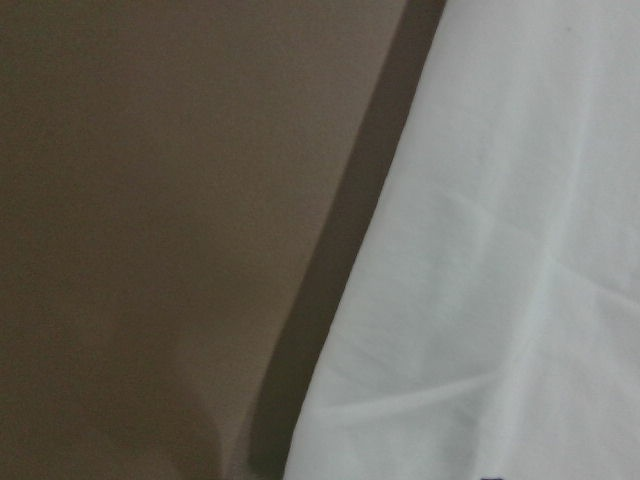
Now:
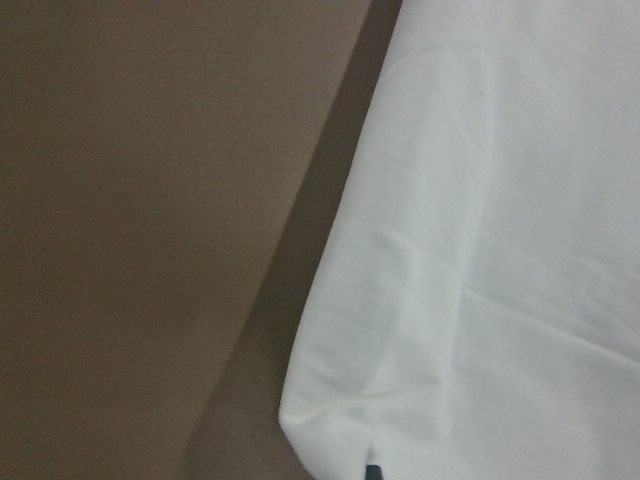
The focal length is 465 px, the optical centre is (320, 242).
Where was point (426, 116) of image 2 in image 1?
[497, 55]
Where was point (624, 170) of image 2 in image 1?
out of view
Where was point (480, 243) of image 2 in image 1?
[564, 207]
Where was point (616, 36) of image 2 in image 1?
out of view
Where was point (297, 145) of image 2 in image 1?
[346, 90]
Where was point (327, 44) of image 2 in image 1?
out of view
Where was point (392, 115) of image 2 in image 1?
[458, 53]
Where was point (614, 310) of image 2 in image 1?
out of view
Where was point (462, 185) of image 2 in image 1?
[541, 138]
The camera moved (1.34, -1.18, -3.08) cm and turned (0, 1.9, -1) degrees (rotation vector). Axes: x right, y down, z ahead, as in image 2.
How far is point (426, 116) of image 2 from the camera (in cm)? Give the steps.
Match in image 1: (497, 55)
Lens distortion: small
Corrected for the turn = (497, 55) rotated by (0, -1.9, 1) degrees = (483, 60)
Disparity in x = 483 − 426 = 57 px
Pixels from centre = 483 − 320 = 163 px
Depth = (focal length × move right − pixels from centre × move ahead) / disparity = (465 × 1.34 − 163 × (-3.08)) / 57 = (623.1 − (-502.04)) / 57 = 1125.14 / 57 = 19.7 cm
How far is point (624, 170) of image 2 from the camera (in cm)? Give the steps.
Match in image 1: out of view, so can't triangulate
Depth by eye ≈ 22.5 cm
